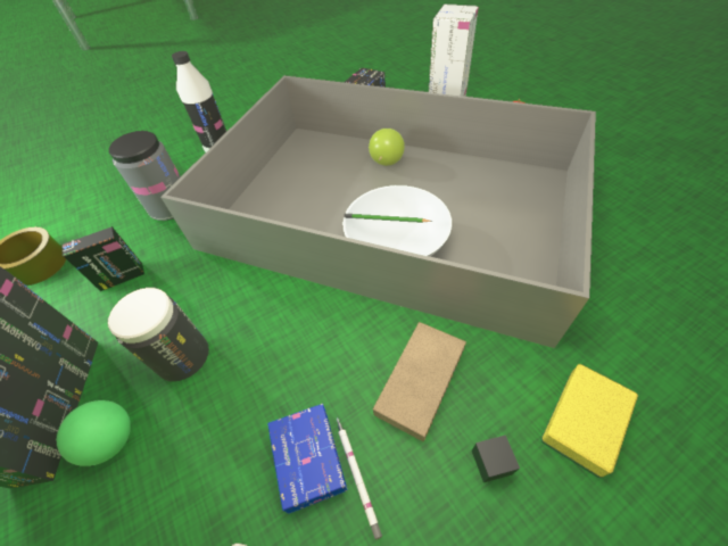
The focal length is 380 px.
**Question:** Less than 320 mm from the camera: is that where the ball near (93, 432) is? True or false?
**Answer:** false

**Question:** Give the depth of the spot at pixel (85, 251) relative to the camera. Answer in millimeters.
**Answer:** about 575 mm

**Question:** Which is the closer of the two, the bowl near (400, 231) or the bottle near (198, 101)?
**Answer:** the bowl

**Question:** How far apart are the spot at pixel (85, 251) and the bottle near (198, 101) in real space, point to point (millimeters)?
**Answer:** about 375 mm

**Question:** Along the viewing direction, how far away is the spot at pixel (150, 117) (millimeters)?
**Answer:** about 980 mm

